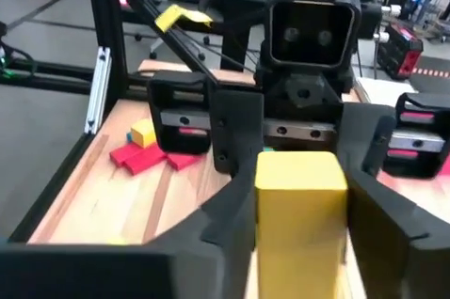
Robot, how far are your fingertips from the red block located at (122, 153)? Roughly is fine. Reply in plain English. About 432mm.
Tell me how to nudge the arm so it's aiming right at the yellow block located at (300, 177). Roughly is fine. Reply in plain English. 1mm right and 7mm up, then it's aligned.
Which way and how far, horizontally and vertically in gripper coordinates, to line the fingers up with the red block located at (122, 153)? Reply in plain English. Move 234mm left and 142mm down.
